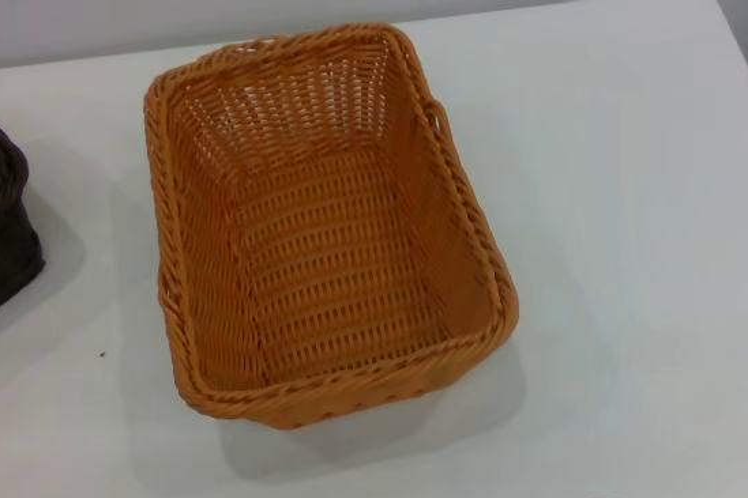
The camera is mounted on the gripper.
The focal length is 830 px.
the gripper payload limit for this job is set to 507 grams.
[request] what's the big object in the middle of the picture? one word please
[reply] basket
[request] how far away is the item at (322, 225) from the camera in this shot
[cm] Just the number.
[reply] 60.0
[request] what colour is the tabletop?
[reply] white
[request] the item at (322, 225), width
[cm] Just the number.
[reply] 19.1
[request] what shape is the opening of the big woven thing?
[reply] it's roughly a rectangle with rounded corners.
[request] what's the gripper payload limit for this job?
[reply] 507 grams
